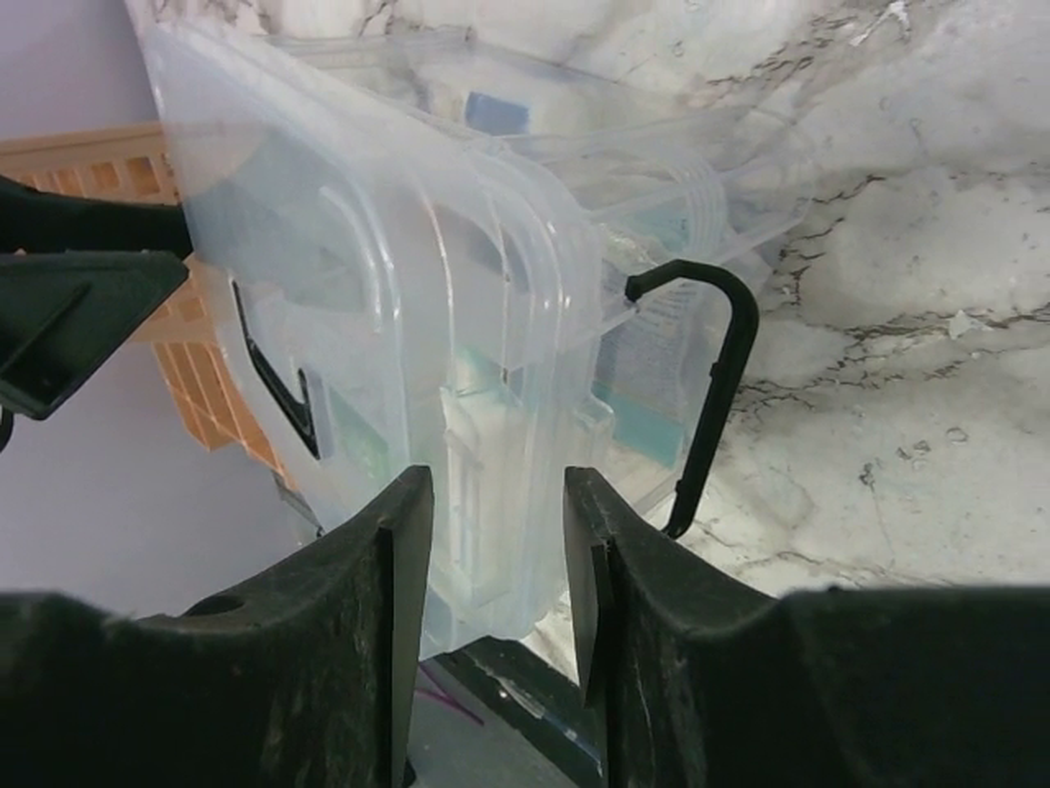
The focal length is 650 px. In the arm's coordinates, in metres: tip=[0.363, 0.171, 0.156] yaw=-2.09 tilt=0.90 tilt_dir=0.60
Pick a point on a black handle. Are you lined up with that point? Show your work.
Black handle: at (727, 370)
Going straight down, the gripper lands at: (550, 448)
Gap right in the image ~ 0.013 m
Gap up in the image ~ 0.006 m
Image right, in the arm's axes = (cos(yaw), sin(yaw)) = (cos(-2.09), sin(-2.09)) = (-0.496, -0.868)
Image up, in the arm's axes = (-sin(yaw), cos(yaw)) = (0.868, -0.496)
Move = gap right * image right + gap up * image up = 0.013 * (-0.496, -0.868) + 0.006 * (0.868, -0.496) = (-0.001, -0.014) m
New position = tip + move = (0.363, 0.171) + (-0.001, -0.014) = (0.362, 0.157) m
Distance to move = sqrt((-0.001)**2 + (-0.014)**2) = 0.014 m
Lined up (within 0.02 m)? 0.014 < 0.02, so yes
